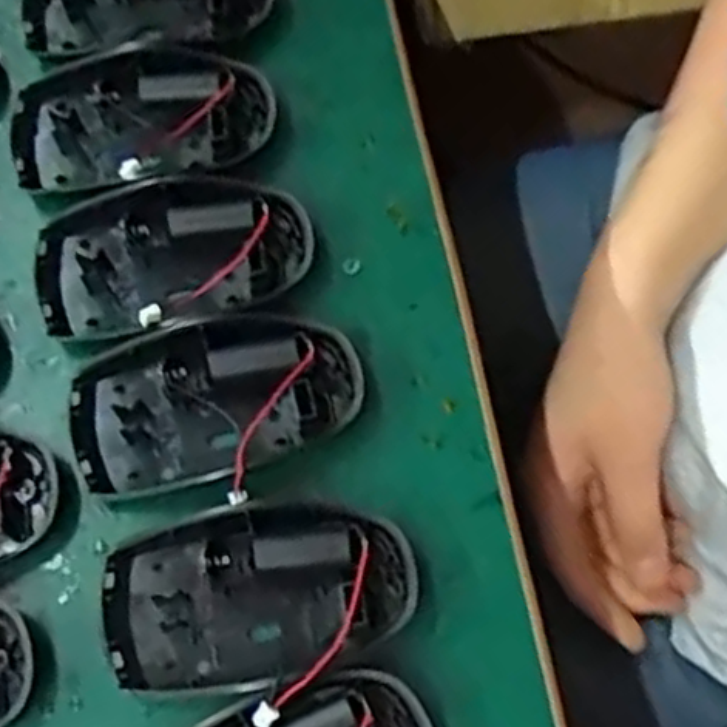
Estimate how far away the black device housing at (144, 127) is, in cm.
40.4
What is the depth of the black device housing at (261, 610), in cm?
34.1
